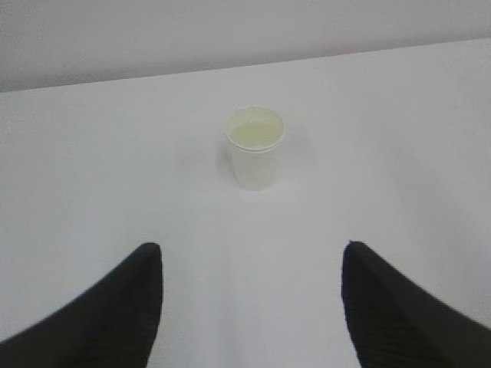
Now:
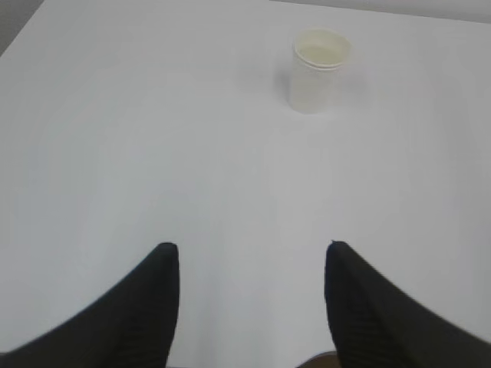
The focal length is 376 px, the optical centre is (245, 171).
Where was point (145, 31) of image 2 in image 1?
[72, 139]
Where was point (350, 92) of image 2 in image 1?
[297, 155]
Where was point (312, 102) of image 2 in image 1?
[261, 180]
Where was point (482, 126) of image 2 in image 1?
[435, 160]
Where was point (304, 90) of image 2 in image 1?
[250, 172]
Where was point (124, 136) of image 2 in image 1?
[67, 273]
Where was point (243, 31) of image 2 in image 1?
[176, 112]
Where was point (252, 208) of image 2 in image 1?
[225, 325]
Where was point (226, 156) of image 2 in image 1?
[184, 265]
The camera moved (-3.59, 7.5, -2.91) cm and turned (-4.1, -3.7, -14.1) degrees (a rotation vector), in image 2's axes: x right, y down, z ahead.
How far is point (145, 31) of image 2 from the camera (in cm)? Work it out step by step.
Match in image 1: (72, 139)
Lens distortion: small
With the camera's turn undone = (72, 139) rotated by (4.1, 3.7, 14.1) degrees = (114, 75)
Shift in y = 75 - 31 = 44 px
Pixels from centre = 75 - 171 = -96 px
Depth = (focal length * move down - pixels from centre * move ahead) / shift = (376 * 7.5 - (-96) * (-2.91)) / 44 = (2820 - 279.36) / 44 = 2540.64 / 44 = 57.7 cm
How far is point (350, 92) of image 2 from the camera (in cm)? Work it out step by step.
Match in image 1: (297, 155)
Lens distortion: small
With the camera's turn undone = (297, 155) rotated by (4.1, 3.7, 14.1) degrees = (328, 144)
Shift in y = 144 - 92 = 52 px
Pixels from centre = 144 - 171 = -27 px
Depth = (focal length * move down - pixels from centre * move ahead) / shift = (376 * 7.5 - (-27) * (-2.91)) / 52 = (2820 - 78.57) / 52 = 2741.43 / 52 = 52.7 cm
